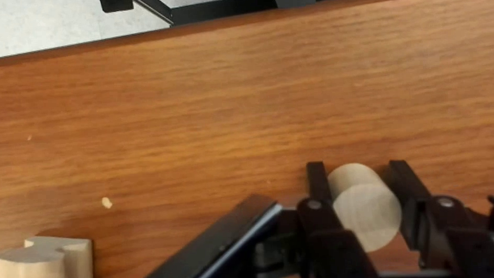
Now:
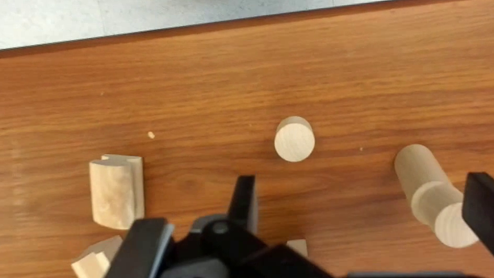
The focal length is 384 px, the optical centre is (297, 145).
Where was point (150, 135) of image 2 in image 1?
[106, 203]
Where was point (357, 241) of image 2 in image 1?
out of view
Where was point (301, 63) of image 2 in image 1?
[350, 77]
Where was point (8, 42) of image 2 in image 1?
hidden
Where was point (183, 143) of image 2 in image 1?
[158, 215]
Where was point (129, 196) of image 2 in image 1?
out of view
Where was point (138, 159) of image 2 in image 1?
[84, 244]
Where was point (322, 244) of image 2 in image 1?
out of view
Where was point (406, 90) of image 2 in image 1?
out of view
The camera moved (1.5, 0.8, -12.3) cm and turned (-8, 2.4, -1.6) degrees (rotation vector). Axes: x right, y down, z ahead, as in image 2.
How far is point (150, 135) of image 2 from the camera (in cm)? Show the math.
Same point in image 1: (106, 203)
Lens distortion: small
Without the rotation = (106, 203) rotated by (8, -2.4, 1.6) degrees = (87, 144)
Shift in x = 87 − 150 = -63 px
Pixels from centre = 87 − 297 = -210 px
Depth = (focal length × move right − pixels from centre × move ahead) / shift = (384 × 1.5 − (-210) × (-12.3)) / (-63) = (576 − 2583) / (-63) = -2007 / (-63) = 31.9 cm
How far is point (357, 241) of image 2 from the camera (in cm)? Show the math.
Same point in image 1: out of view, so can't triangulate
Depth by eye ≈ 33.0 cm
